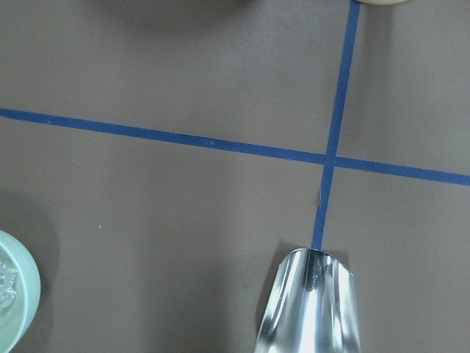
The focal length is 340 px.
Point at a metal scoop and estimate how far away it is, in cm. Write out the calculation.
Pixel: (311, 314)
Edge pixels: (269, 300), (355, 300)
Apparent size = 355 − 269 = 86 px
True size ≈ 8.2 cm
Distance from the camera = focal length × true size ÷ apparent size = 340 × 8.2 ÷ 86 = 32.4 cm
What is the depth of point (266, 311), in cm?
32.8
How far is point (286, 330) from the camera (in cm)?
31.7
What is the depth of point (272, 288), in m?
0.330
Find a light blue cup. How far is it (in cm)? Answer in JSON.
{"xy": [17, 316], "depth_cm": 33.6}
